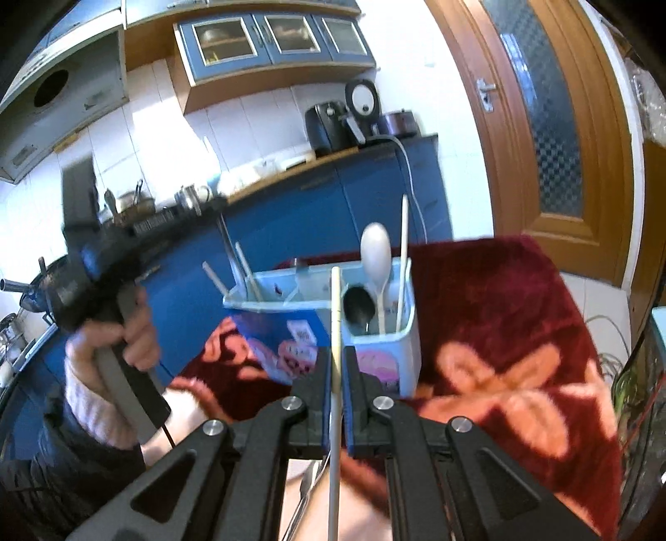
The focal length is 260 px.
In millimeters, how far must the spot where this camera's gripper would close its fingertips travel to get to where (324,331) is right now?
67

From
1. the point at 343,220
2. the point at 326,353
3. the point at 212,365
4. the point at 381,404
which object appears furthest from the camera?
the point at 343,220

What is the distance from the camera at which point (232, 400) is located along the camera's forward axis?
28.0 cm

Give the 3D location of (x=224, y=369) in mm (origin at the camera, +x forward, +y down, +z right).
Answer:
(340, 119, -160)

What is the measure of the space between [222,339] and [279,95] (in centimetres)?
137.2

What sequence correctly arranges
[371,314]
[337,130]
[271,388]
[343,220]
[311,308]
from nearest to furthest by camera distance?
[311,308] → [371,314] → [271,388] → [343,220] → [337,130]

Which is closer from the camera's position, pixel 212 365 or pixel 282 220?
pixel 212 365

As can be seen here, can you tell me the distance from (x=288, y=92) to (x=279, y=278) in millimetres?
1423

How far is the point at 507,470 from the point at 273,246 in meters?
0.811

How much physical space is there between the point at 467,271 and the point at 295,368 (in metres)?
0.281

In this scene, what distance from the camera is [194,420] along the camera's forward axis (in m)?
0.264

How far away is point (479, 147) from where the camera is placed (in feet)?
3.409

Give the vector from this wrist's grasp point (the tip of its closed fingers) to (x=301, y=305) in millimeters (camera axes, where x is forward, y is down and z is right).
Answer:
(63, -24, -25)

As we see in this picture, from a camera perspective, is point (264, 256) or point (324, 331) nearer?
point (324, 331)

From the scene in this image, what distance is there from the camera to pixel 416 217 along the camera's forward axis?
122.3 centimetres

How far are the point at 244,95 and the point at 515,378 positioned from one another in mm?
1523

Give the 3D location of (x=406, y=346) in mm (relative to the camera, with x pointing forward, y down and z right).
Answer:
(198, 47, 59)

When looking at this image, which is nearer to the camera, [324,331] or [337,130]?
[324,331]

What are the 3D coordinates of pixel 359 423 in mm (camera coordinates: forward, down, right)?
(72, 42, 8)

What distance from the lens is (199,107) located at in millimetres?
875

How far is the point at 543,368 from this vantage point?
182 mm

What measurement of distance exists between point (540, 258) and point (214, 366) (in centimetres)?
53.2

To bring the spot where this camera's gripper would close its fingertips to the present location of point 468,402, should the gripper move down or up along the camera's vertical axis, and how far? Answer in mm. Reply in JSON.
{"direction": "down", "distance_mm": 62}

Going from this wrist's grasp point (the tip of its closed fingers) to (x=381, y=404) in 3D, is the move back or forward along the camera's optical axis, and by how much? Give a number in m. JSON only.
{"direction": "back", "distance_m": 0.052}

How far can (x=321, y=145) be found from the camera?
1100 millimetres

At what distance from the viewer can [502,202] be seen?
1099 millimetres

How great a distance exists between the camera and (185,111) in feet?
2.725
